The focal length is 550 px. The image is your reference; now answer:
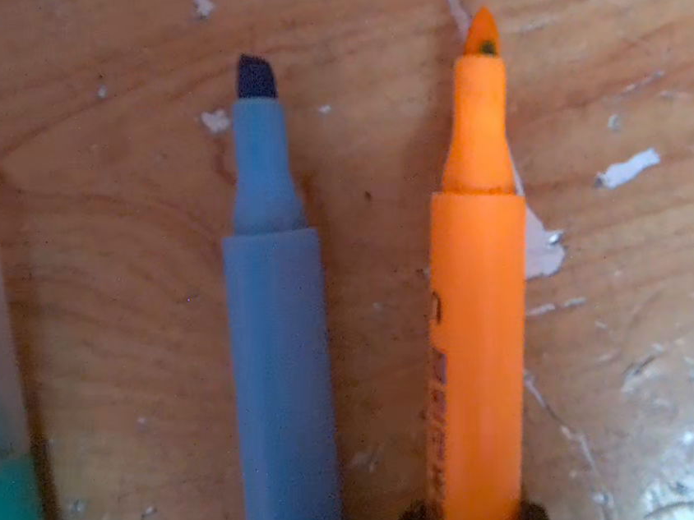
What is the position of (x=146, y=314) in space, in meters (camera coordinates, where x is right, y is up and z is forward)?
(-0.034, -0.009, 0.109)

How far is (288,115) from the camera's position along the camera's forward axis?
9.9cm

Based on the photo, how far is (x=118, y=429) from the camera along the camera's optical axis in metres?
0.11

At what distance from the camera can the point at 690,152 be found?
83 mm

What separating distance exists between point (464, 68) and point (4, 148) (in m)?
0.08

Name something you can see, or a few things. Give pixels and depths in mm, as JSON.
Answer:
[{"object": "orange pen", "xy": [477, 305], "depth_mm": 79}]

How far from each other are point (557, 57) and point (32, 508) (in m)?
0.12

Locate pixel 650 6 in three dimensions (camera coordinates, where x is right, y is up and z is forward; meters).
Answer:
(0.050, 0.039, 0.081)

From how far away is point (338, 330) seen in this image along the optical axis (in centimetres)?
10.1

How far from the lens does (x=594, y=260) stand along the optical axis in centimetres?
8.9

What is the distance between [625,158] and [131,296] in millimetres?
89

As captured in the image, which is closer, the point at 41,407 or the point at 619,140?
the point at 619,140

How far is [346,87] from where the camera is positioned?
9.6 centimetres

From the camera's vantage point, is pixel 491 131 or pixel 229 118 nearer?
pixel 491 131

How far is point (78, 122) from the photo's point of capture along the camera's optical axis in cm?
10.8

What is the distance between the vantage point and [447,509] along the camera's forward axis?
0.277ft

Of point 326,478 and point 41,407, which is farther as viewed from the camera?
point 41,407

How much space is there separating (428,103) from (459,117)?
0.043 feet
